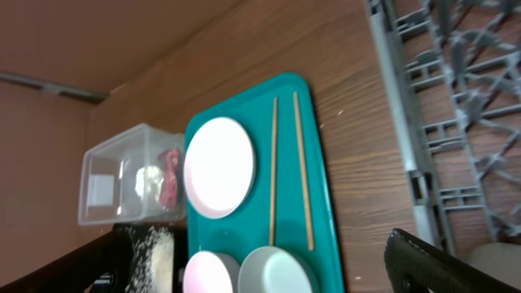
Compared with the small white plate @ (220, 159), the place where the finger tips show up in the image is lower.
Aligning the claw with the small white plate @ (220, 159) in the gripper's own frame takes 76 mm to the left and 165 mm down.
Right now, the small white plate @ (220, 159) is 419 mm from the gripper tips.
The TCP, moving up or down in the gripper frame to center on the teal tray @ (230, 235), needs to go 269 mm down.
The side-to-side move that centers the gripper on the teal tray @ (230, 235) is 51 mm to the left.
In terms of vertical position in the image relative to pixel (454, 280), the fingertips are further up.
